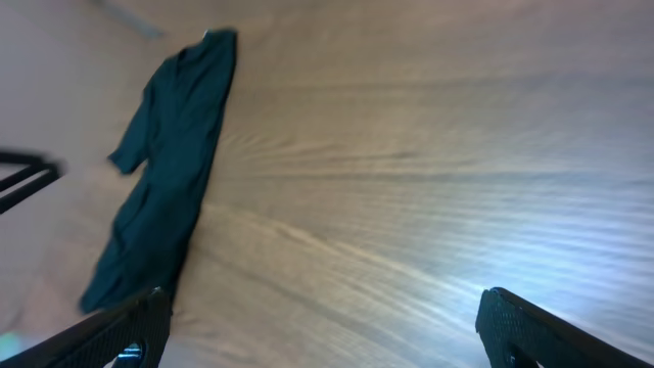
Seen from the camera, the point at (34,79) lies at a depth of 0.732 m.
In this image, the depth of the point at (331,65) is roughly 0.492 m.
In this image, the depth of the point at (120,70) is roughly 0.864 m.
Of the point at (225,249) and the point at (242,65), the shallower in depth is the point at (225,249).
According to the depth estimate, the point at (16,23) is 0.697 m from the camera.
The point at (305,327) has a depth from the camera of 0.376 m.
